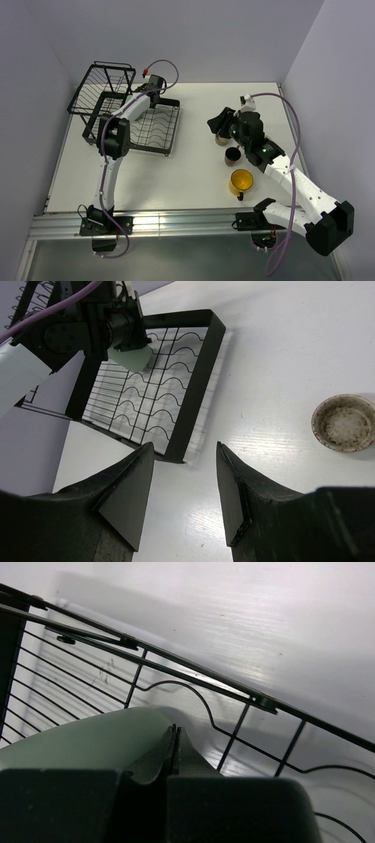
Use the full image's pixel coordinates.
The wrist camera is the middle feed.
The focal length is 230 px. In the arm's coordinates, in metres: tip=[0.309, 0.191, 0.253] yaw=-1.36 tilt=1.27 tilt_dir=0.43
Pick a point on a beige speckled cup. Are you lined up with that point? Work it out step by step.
Beige speckled cup: pixel (343, 423)
Where the gripper would land if lowered vertically: (286, 475)
Gap right in the picture ≈ 0.083 m
Gap up in the picture ≈ 0.063 m
Picture right, in the arm's axes = (cos(yaw), sin(yaw)) = (cos(-1.36), sin(-1.36)) = (0.209, -0.978)
Picture up, in the arm's axes = (-sin(yaw), cos(yaw)) = (0.978, 0.209)
Move = gap right × picture right + gap up × picture up = 0.083 × (0.209, -0.978) + 0.063 × (0.978, 0.209) = (0.079, -0.068) m
Goal = tip + move = (0.309, 0.191) + (0.079, -0.068) = (0.388, 0.123) m
Length of the move = √(0.079² + (-0.068)²) = 0.104 m
Lined up (within 0.02 m)? 0.104 ≥ 0.02, so no
